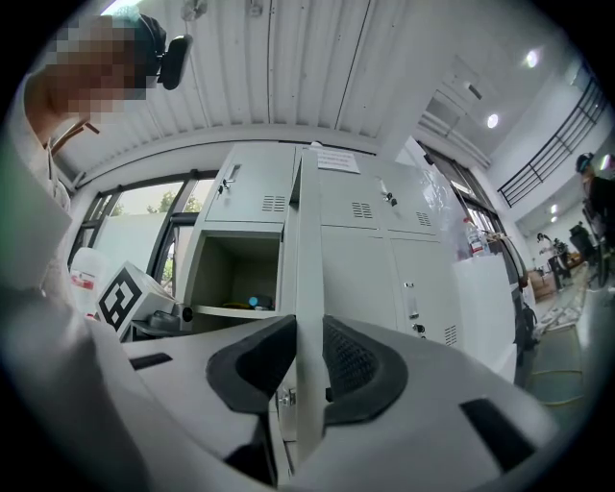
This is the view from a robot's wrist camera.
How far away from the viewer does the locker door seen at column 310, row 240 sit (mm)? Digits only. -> 121
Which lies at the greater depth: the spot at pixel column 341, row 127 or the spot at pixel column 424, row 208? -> spot at pixel column 341, row 127
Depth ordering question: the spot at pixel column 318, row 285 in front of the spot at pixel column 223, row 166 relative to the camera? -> yes
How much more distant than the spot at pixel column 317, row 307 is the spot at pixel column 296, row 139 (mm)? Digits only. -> 1200
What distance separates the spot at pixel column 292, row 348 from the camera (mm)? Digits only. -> 98
